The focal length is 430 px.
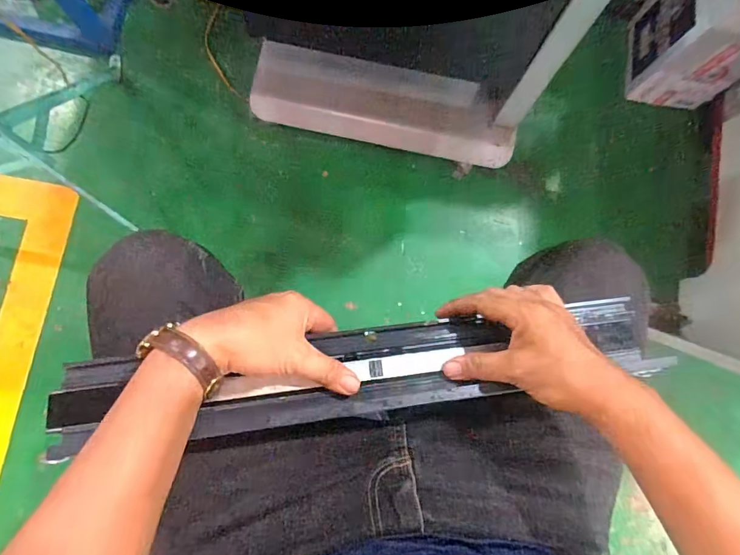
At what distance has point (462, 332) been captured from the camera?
15.86 inches

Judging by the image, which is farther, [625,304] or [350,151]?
[350,151]

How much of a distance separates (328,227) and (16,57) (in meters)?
0.96

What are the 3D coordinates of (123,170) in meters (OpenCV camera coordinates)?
(-0.628, -0.271, 1.086)

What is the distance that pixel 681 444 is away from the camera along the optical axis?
0.980ft

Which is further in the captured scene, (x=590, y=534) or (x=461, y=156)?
(x=461, y=156)

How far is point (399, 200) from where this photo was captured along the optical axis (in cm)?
123.5

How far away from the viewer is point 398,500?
375 millimetres

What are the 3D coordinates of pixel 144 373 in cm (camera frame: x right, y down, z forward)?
(-15.4, 6.6, 29.1)

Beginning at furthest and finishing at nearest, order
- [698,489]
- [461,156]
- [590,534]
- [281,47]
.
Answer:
[461,156] → [281,47] → [590,534] → [698,489]

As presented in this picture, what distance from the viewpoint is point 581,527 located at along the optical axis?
0.40m

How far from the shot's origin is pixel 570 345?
0.34 metres

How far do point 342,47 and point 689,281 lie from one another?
3.670 feet

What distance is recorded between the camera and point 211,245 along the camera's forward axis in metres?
1.07

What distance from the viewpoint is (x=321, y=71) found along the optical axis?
3.567 feet

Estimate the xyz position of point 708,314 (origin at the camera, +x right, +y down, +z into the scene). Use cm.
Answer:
(88.0, 9.7, 111.2)

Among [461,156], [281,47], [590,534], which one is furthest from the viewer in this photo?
[461,156]

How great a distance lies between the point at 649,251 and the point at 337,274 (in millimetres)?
948

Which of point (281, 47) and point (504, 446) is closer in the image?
point (504, 446)

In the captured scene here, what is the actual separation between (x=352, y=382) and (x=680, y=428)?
246 mm

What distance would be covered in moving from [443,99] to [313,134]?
14.16 inches

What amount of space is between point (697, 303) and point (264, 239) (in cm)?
116.5

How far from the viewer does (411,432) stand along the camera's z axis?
0.41 meters
